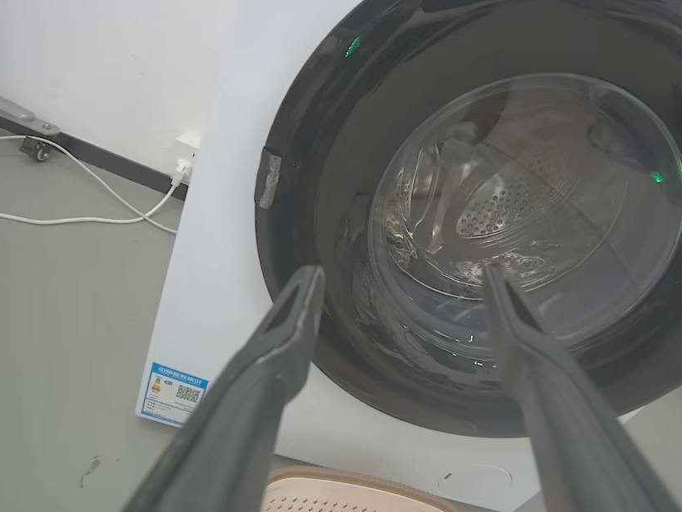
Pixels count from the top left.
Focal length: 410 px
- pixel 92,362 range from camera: 0.681 m
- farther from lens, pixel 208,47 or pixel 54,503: pixel 208,47
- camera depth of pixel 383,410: 0.474 m
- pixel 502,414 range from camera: 0.451 m
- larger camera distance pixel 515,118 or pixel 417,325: pixel 417,325
